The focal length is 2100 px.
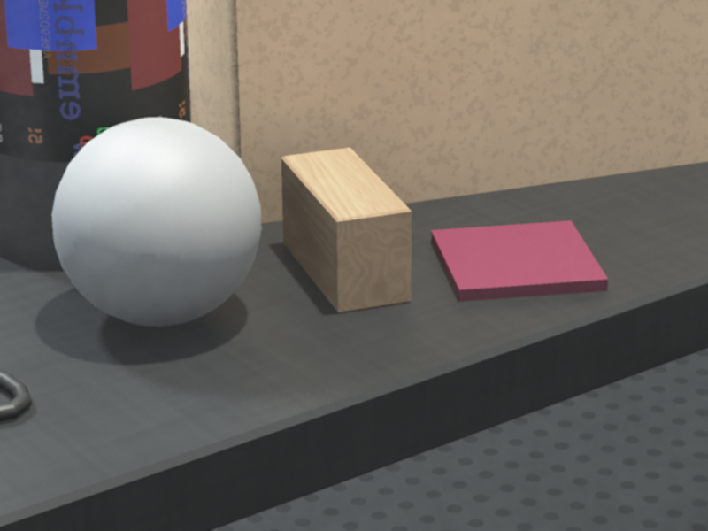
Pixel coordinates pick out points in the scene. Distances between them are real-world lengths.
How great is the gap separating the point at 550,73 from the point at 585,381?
0.443 feet

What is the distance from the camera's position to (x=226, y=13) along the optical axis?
73.5 cm

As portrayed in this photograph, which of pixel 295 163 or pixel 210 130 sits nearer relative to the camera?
pixel 295 163

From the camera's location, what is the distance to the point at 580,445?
2.00 meters

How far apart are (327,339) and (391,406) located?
3.9 cm

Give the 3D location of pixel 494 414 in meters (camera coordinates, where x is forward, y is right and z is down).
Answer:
(0.671, 0.045, 0.048)

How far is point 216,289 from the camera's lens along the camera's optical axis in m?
0.66

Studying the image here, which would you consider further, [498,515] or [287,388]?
[498,515]

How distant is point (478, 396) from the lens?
0.66 metres

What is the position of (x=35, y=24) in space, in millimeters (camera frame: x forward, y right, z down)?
(683, -104, -79)

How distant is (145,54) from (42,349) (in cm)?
10.6

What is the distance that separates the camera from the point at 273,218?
757 mm

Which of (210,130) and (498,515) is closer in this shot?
(210,130)

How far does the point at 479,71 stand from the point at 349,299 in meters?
0.12

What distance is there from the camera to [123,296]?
2.132 feet

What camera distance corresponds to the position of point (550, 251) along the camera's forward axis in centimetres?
72.0

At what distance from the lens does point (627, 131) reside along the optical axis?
791 millimetres
